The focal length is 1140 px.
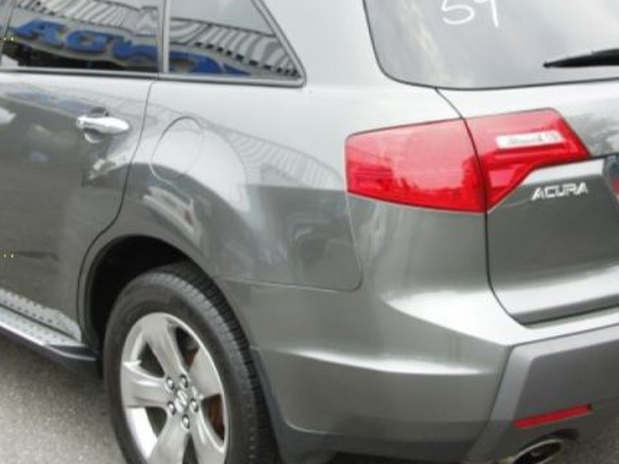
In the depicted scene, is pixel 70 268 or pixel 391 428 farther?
pixel 70 268

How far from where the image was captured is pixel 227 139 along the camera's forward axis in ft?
10.0

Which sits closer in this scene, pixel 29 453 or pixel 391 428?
pixel 391 428

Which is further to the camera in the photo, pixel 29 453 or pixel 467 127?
pixel 29 453

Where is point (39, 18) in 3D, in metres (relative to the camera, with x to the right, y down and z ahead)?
(-0.92, -0.73, 3.84)

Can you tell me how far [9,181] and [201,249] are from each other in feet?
3.44

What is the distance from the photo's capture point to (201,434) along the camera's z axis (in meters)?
3.30

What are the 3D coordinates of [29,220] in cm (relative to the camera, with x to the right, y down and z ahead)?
(-93, -4, 377)

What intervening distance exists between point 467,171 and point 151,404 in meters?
1.29

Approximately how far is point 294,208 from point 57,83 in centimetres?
119

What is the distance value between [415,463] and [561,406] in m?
1.12

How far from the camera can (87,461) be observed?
12.6ft

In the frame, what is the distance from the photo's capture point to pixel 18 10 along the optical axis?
12.9 feet

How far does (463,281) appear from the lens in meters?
2.77

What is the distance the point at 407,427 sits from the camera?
112 inches

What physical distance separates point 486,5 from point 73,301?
164 centimetres

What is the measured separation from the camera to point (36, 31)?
3.83 meters

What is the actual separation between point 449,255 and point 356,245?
0.22m

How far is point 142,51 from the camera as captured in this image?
11.3 feet

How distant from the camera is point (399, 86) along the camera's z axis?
2.82 metres

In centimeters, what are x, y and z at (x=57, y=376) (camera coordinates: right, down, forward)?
(-100, 57, 455)
